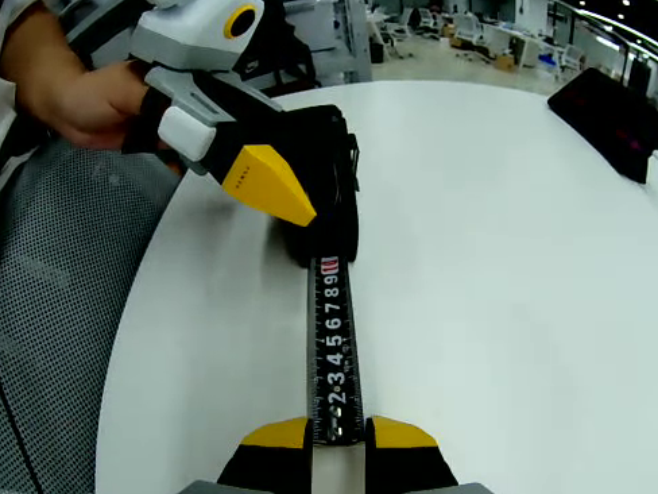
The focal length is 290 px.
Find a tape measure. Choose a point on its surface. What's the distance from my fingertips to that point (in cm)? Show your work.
Where the fingertips would meet: at (348, 407), depth ≈ 12.5 cm
Tape measure: at (333, 367), depth ≈ 12.4 cm
Forward = object depth − fingertip depth = 12.4 − 12.5 = -0.1 cm
Right of the fingertips ≈ -0.7 cm
Down from the fingertips ≈ -2.1 cm
Total distance = √(forward² + right² + down²) = √((-0.1)² + (-0.7)² + (-2.1)²) = 2.2 cm
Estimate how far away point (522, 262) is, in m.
0.166
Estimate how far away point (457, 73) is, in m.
2.208
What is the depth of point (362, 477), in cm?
11.0
